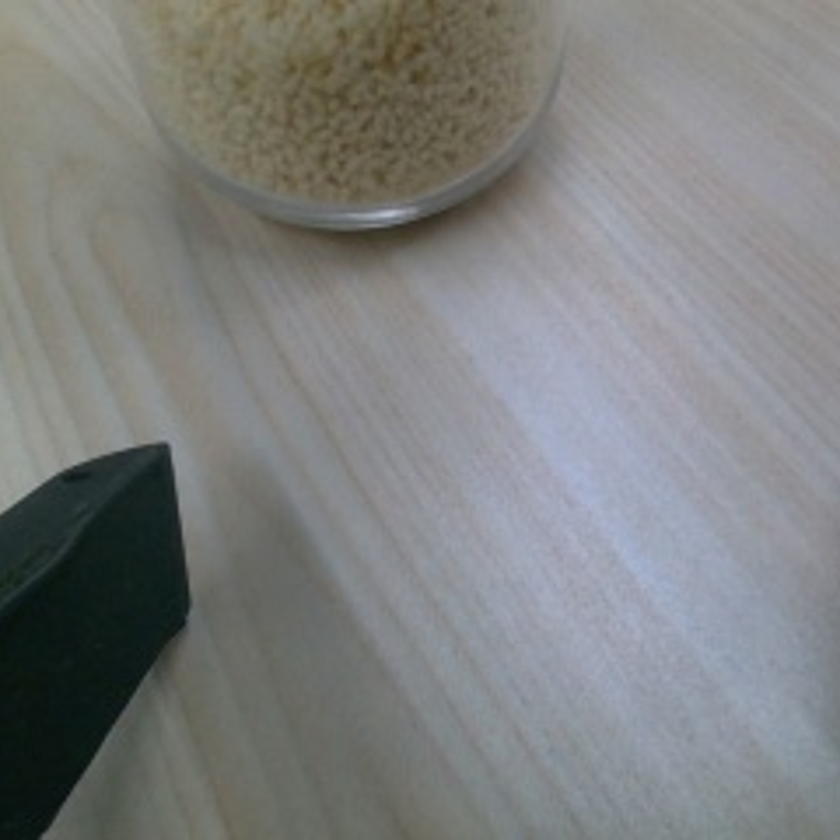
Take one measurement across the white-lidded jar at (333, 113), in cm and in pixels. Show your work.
Actual size: about 7.8 cm
Edge pixels: (152, 113), (540, 113)
Apparent size = 540 - 152 = 388 px
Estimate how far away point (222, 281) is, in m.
0.163
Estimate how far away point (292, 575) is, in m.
0.133
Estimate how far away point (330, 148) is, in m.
0.143
